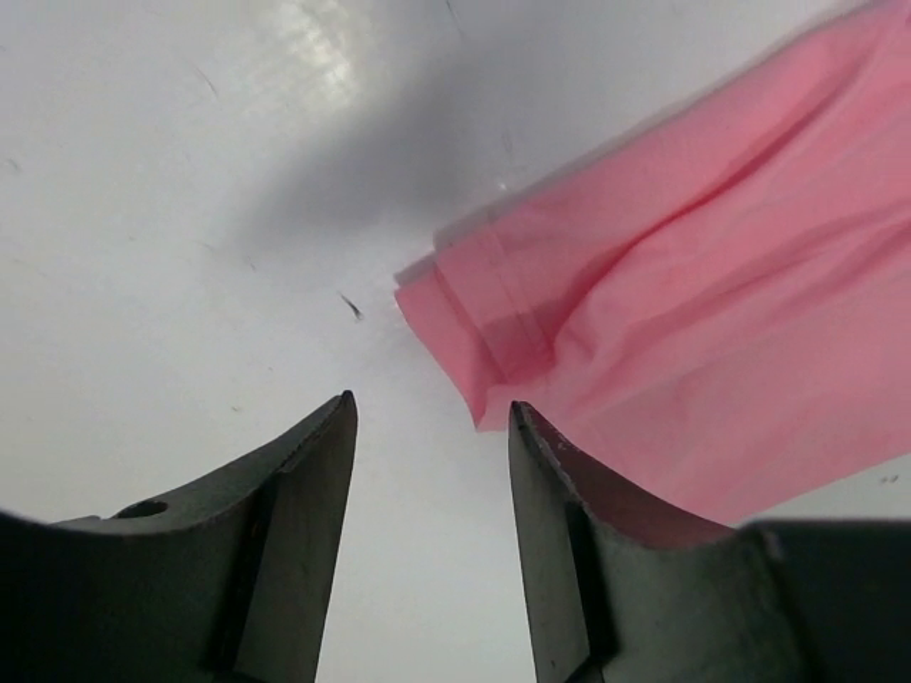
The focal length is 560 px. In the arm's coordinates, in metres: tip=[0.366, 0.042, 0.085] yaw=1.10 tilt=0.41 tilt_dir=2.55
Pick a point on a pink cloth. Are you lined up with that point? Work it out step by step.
Pink cloth: at (698, 302)
Spot straight below the gripper: (430, 309)
Gap right in the picture ≈ 0.107 m
Gap up in the picture ≈ -0.001 m
Picture right, in the arm's axes = (cos(yaw), sin(yaw)) = (cos(1.10), sin(1.10)) = (0.454, 0.891)
Picture up, in the arm's axes = (-sin(yaw), cos(yaw)) = (-0.891, 0.454)
Move = gap right × picture right + gap up × picture up = 0.107 × (0.454, 0.891) + (-0.001) × (-0.891, 0.454) = (0.049, 0.095) m
New position = tip + move = (0.366, 0.042) + (0.049, 0.095) = (0.415, 0.137) m
Distance to move = √(0.049² + 0.095²) = 0.107 m
Lined up (within 0.02 m)? 0.107 ≥ 0.02, so no
